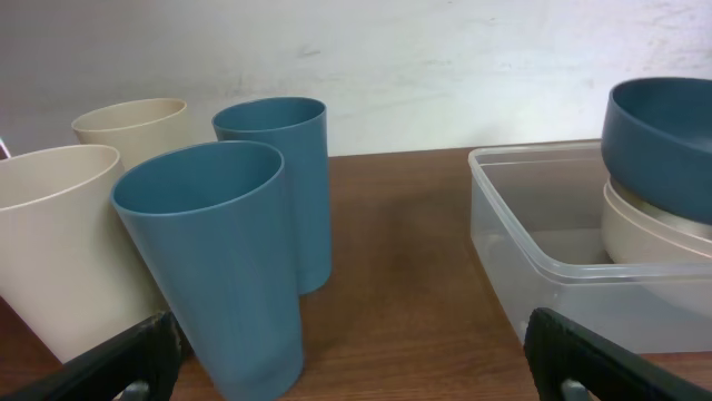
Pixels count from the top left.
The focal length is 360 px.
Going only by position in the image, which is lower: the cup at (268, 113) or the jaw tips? the jaw tips
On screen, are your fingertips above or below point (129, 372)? above
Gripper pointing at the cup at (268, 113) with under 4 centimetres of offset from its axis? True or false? false
